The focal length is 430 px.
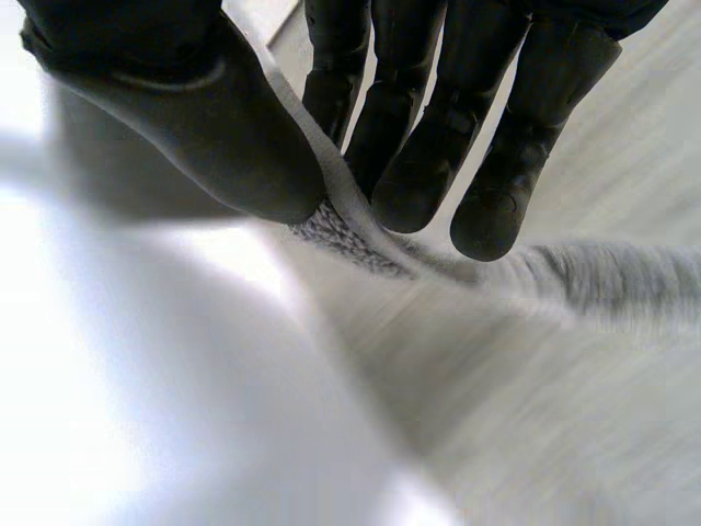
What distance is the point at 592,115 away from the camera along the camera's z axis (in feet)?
1.75

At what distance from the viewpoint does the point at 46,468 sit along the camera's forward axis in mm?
289

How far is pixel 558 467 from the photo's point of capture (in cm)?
50.2

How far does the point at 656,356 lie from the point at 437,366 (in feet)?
0.83

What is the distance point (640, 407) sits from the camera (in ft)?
1.53

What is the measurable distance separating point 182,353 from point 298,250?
34.3 centimetres

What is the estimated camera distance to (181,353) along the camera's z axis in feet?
1.46

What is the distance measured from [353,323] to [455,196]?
24.7 cm

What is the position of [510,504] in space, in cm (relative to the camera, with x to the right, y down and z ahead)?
(20.1, 30.1, 52.4)

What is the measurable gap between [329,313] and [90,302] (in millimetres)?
368

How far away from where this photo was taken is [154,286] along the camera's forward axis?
49.3 cm

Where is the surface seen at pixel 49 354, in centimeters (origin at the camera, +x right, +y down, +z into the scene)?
(-24.1, 7.7, 34.7)

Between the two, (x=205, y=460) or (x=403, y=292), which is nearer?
(x=205, y=460)

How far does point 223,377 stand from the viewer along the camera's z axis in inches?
18.17

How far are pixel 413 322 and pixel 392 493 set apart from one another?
8.79 inches

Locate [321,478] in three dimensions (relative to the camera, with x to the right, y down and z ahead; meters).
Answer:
(-0.026, 0.230, 0.450)

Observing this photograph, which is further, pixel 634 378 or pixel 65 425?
pixel 634 378

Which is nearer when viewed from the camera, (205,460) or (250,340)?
(205,460)

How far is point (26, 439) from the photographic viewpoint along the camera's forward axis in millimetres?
294

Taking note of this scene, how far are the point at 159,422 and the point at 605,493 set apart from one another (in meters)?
0.48

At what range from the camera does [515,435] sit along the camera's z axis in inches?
20.95
